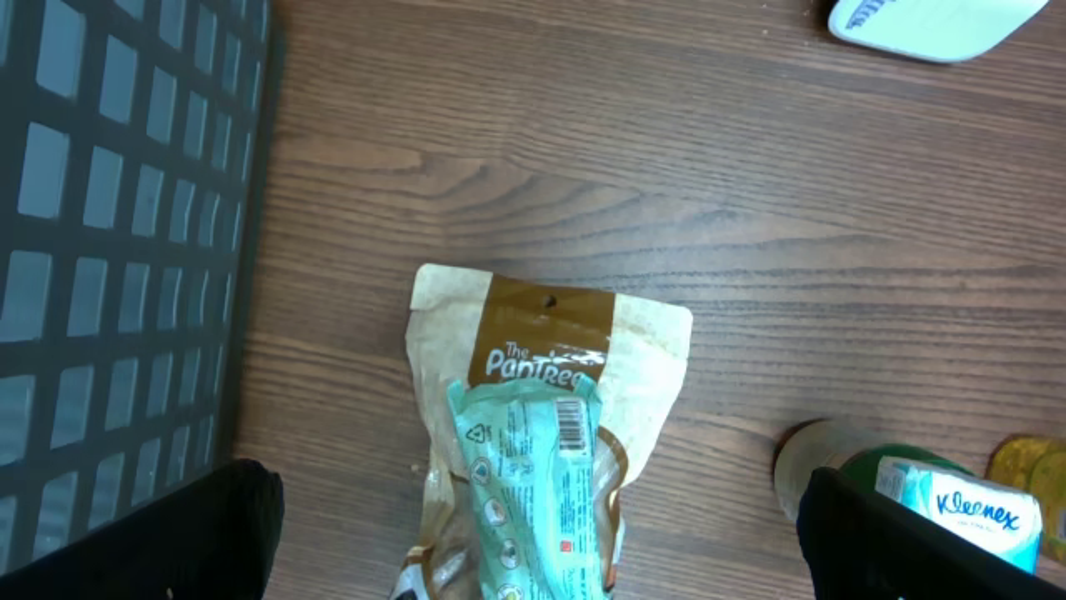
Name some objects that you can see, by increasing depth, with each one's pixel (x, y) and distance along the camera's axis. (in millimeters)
gray plastic basket: [135, 134]; 192 mm
Kleenex tissue pack: [1005, 522]; 202 mm
green can: [856, 454]; 250 mm
teal plastic wipes packet: [527, 445]; 259 mm
brown and white bag: [473, 327]; 294 mm

